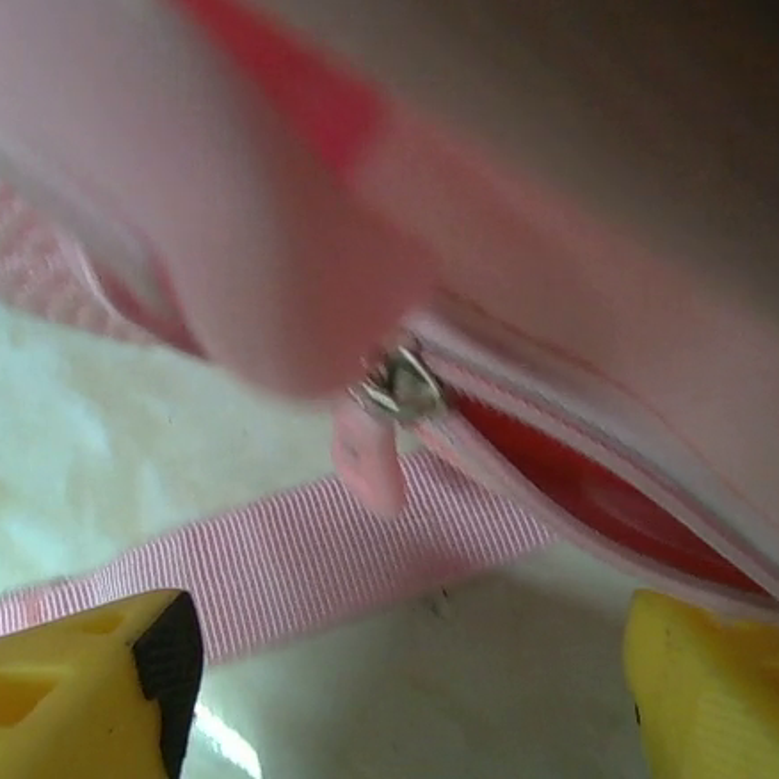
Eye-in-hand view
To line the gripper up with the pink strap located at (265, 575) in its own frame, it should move 2.7 cm to the left and 2.1 cm down.
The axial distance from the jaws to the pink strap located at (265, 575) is 3.2 cm.
